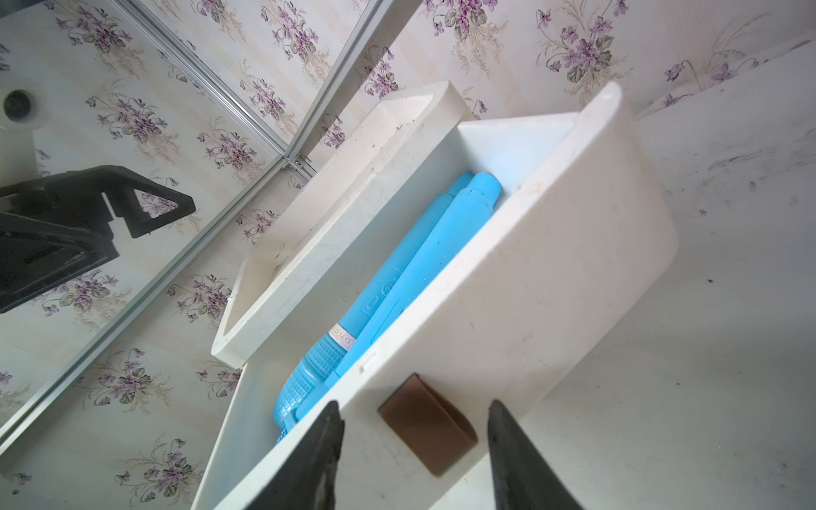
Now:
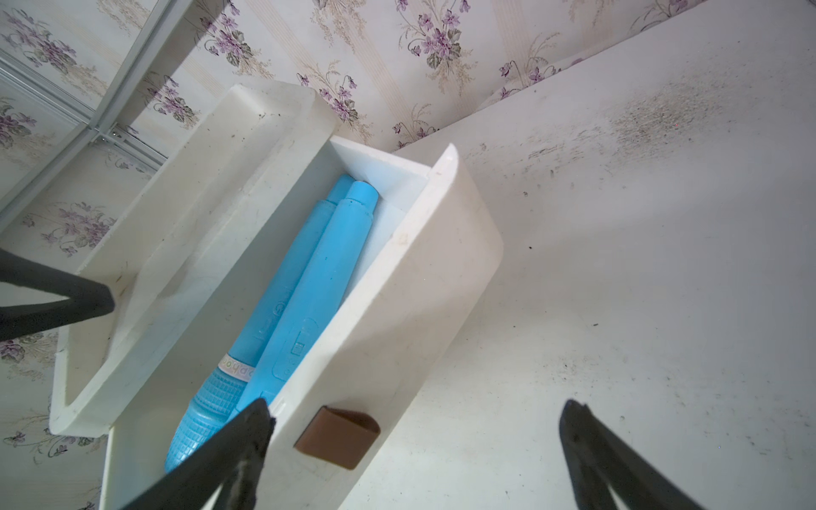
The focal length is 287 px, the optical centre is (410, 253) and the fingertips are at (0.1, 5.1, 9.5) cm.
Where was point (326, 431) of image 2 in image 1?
[414, 407]
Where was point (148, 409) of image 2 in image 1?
[271, 359]
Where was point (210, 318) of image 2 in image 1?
[330, 288]
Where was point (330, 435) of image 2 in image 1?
[418, 415]
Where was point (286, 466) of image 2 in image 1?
[366, 432]
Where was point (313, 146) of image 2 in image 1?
[440, 130]
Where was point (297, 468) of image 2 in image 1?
[378, 441]
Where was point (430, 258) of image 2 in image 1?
[567, 219]
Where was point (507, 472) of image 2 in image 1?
out of view
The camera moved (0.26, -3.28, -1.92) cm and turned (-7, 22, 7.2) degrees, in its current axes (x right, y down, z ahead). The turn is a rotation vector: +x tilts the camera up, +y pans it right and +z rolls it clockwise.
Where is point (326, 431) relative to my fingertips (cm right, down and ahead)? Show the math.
Same point in image 1: (414, 407)
Lens distortion: small
With the camera's turn undone = (414, 407) rotated by (7, -22, -7.2) degrees = (320, 377)
Parallax in y = 377 − 431 = -54 px
Pixels from centre = 377 − 253 = 124 px
Depth = (focal length × move down − pixels from centre × move ahead) ÷ parallax = (287 × (-3.28) − 124 × (-1.92)) ÷ (-54) = (-941.36 − (-238.08)) ÷ (-54) = -703.28 ÷ (-54) = 13.0 cm
Right of the camera ≈ -3.8 cm
Down from the camera ≈ 7.6 cm
From the fingertips = (right, down, depth) − fingertips = (-3.8, 7.6, 13.0) − (0.1, 5.1, 9.5) = (-3.9, 2.5, 3.5) cm
Between the fingers? no
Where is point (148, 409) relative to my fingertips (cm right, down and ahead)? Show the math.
Same point in image 1: (271, 359)
Lens distortion: small, but non-square pixels can throw off triangulation
Depth ≈ 21.1 cm
Right of the camera ≈ -19.4 cm
Down from the camera ≈ 10.8 cm
From the fingertips = (right, down, depth) − fingertips = (-19.4, 10.8, 21.1) − (0.1, 5.1, 9.5) = (-19.5, 5.7, 11.6) cm
Between the fingers? no
